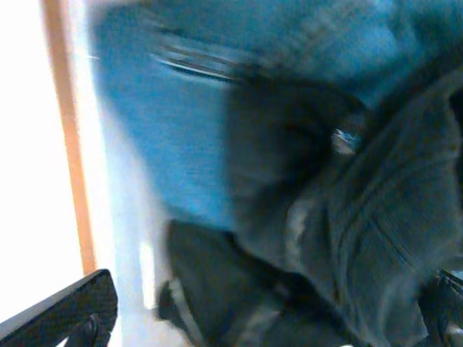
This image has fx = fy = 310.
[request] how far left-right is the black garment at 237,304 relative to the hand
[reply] Left by 2.2 centimeters
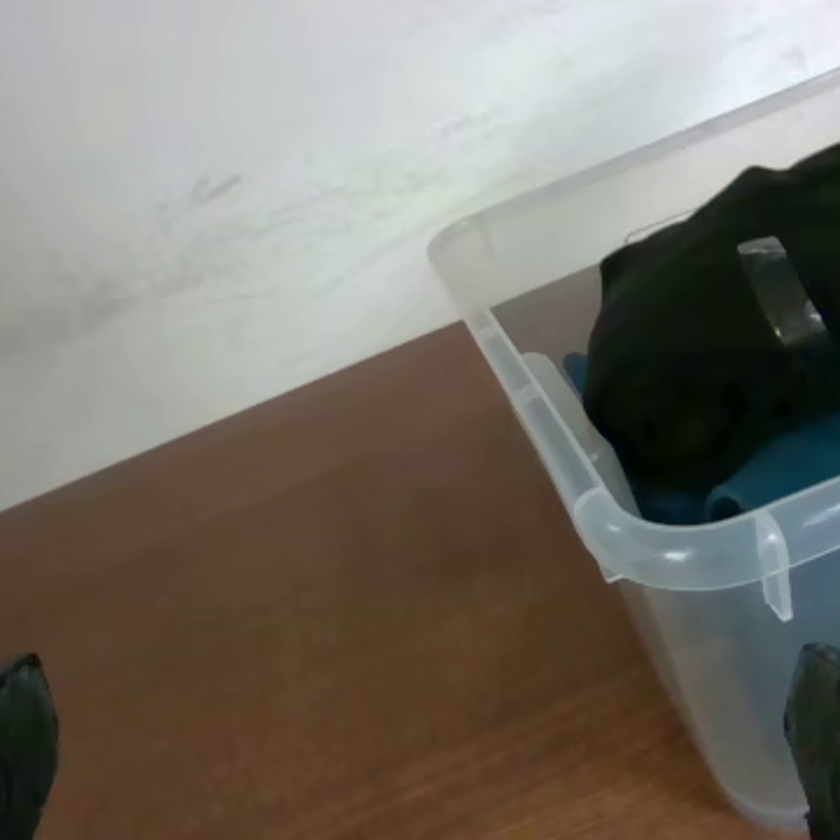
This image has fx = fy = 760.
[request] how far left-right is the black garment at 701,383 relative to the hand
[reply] Right by 8.4 centimeters
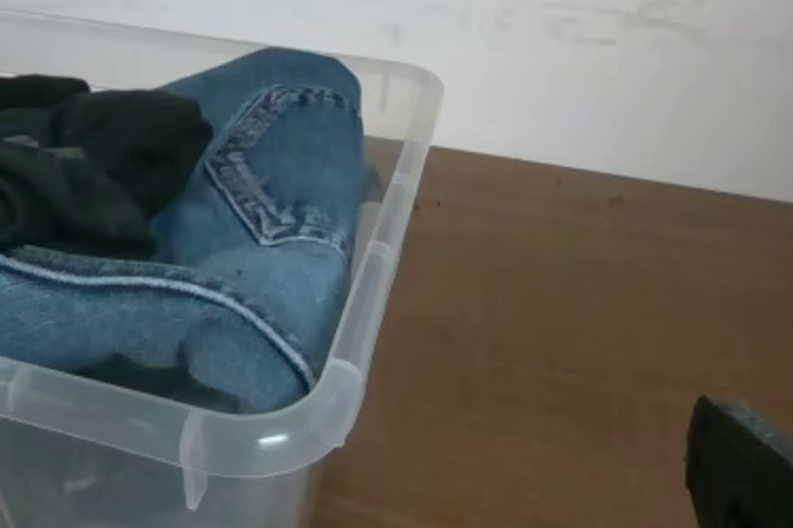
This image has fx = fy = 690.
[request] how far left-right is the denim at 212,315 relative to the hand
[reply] Left by 2.2 centimeters
